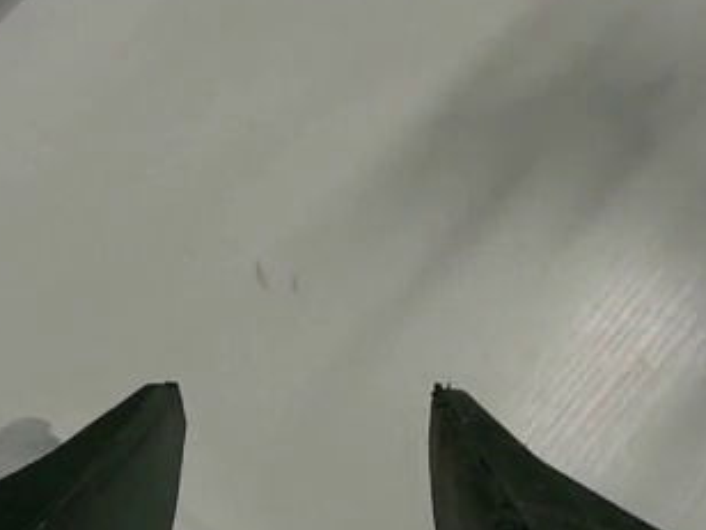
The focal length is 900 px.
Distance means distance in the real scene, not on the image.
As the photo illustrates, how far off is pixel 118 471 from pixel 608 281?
1.085 ft

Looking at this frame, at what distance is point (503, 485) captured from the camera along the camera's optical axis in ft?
0.322

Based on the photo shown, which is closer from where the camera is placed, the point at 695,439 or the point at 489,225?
the point at 695,439

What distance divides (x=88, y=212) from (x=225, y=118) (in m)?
0.083

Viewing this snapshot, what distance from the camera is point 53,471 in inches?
4.05

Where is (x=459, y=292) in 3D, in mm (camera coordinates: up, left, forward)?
(-13, -48, 410)

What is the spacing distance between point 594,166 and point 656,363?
9.8 cm

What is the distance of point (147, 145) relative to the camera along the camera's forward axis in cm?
45.5

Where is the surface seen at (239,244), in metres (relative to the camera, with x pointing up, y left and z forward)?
(0.010, 0.054, 0.430)

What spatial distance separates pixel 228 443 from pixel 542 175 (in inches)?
7.54

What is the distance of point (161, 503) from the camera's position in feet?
0.438

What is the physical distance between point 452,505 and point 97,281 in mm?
343

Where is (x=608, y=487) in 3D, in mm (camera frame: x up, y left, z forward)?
(-93, -107, 373)

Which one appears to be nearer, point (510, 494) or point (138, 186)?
point (510, 494)

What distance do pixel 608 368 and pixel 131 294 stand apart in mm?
222

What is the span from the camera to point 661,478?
372 millimetres

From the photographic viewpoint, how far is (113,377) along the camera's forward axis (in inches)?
16.21

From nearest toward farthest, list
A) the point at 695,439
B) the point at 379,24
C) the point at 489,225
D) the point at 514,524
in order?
the point at 514,524, the point at 695,439, the point at 489,225, the point at 379,24

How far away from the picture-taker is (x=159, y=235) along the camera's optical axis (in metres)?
0.436

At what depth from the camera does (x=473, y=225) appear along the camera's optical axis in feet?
1.383

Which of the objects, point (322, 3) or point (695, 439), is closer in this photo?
point (695, 439)

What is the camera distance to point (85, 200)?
44.7cm

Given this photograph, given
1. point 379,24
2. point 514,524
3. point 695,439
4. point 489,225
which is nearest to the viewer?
point 514,524
